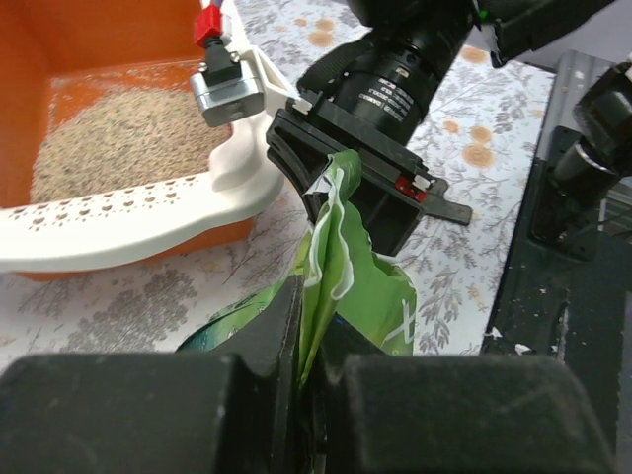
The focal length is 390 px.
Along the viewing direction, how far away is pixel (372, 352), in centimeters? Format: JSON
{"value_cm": 7.8}
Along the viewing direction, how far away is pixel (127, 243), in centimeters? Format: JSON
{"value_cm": 27.5}
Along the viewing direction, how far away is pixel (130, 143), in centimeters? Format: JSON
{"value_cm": 43.5}
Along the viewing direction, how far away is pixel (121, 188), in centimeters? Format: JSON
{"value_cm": 41.1}
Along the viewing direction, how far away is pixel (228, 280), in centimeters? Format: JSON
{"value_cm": 38.4}
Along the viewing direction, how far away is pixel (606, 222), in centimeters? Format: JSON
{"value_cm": 44.5}
